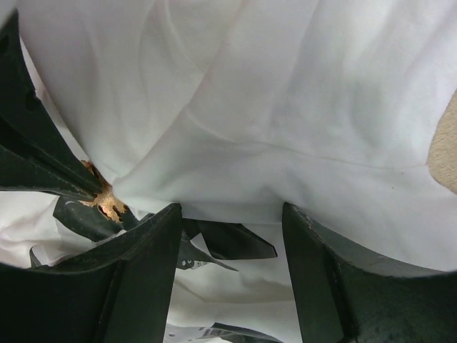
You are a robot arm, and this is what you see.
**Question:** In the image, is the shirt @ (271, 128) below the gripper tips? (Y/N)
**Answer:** N

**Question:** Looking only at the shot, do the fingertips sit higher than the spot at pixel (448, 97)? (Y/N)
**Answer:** N

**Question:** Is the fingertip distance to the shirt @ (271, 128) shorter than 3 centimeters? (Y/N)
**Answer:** N

